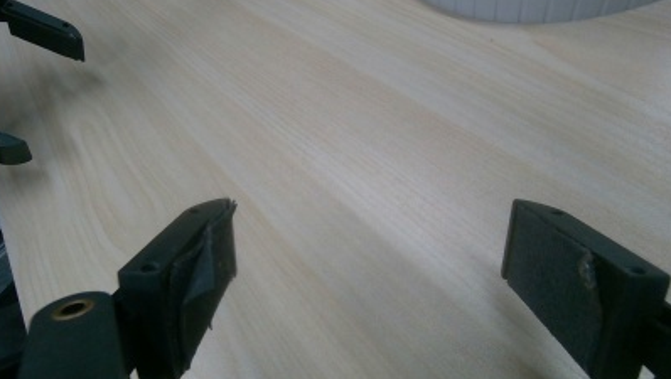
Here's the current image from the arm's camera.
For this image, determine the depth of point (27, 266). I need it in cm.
Point (27, 266) sits 17.9 cm from the camera.

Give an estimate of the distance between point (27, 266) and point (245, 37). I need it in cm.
Point (245, 37) lies at a distance from point (27, 266) of about 16.7 cm.

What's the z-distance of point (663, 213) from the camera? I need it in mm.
In camera coordinates, point (663, 213) has a depth of 113 mm.

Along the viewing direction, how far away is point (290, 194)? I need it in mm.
Relative to the camera, point (290, 194) sits at a depth of 156 mm.

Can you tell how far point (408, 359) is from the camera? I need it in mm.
The distance between the lens and point (408, 359) is 114 mm.

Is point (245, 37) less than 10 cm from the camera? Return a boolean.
False

